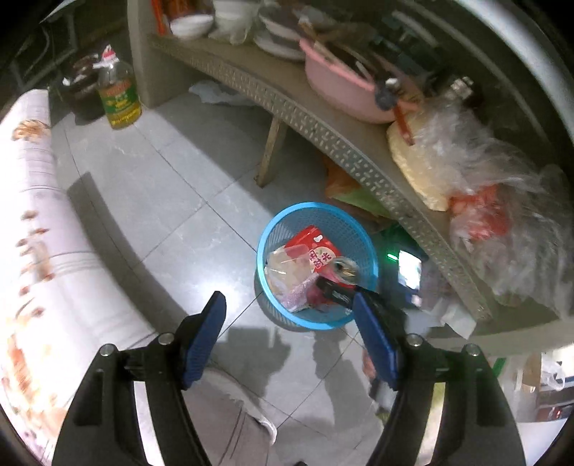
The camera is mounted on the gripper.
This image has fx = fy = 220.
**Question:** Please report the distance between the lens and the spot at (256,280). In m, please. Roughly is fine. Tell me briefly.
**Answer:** Along the camera's viewing axis, the spot at (256,280) is 0.58 meters out.

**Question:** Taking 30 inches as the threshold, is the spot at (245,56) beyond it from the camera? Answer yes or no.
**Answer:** No

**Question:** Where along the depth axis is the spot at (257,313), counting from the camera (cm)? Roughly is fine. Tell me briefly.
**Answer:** Measured from the camera, the spot at (257,313) is 56 centimeters away.

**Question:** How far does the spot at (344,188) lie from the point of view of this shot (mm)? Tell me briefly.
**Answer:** The camera sees the spot at (344,188) at a depth of 588 millimeters.

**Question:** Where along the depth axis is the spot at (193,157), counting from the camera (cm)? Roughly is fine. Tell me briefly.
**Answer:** In camera coordinates, the spot at (193,157) has a depth of 65 centimeters.

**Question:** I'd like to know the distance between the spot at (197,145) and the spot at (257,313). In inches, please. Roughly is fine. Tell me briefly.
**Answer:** The distance separating the spot at (197,145) and the spot at (257,313) is roughly 23 inches.

